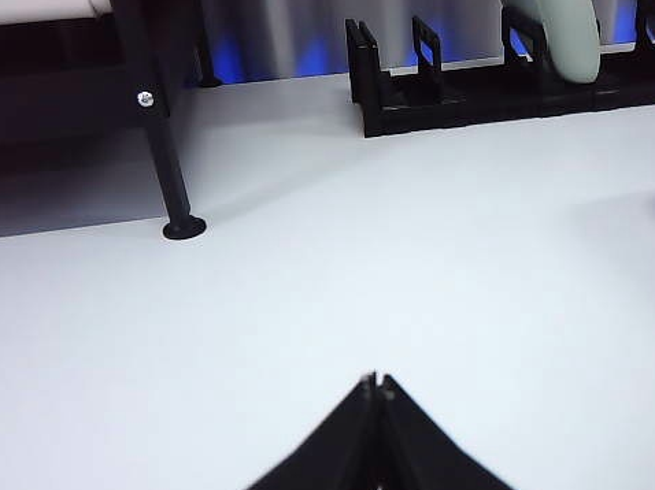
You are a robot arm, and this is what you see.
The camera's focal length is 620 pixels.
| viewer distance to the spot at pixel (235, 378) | 305 mm |
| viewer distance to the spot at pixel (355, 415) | 107 mm |
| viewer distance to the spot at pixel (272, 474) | 89 mm |
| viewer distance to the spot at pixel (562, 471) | 237 mm |
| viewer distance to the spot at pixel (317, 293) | 359 mm |
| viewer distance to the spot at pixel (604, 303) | 323 mm |
